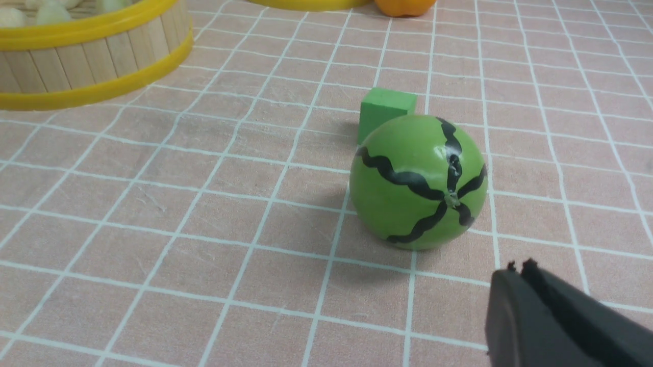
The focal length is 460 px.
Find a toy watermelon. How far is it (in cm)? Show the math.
Pixel: (418, 179)
Edge pixels: (359, 148), (478, 215)
Size in the image = sqrt((478 - 359)^2 + (215 - 148)^2) = 137 px
Real size: about 7.1 cm
Depth = focal length * real size / size in the image = 460 * 7.1 / 137 = 23.8 cm
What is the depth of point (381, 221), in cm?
24.5
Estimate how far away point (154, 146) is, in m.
0.347
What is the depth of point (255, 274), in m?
0.261
